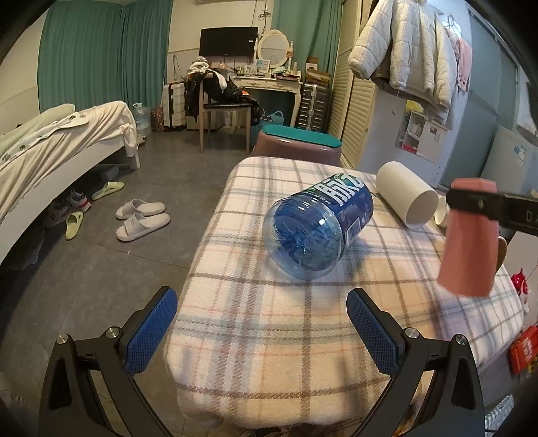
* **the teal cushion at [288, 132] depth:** 72.5 centimeters
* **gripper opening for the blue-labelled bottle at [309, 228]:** 6.1 centimeters
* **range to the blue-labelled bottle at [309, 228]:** 14.7 centimeters
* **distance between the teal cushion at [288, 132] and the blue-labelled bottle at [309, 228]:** 69.0 centimeters
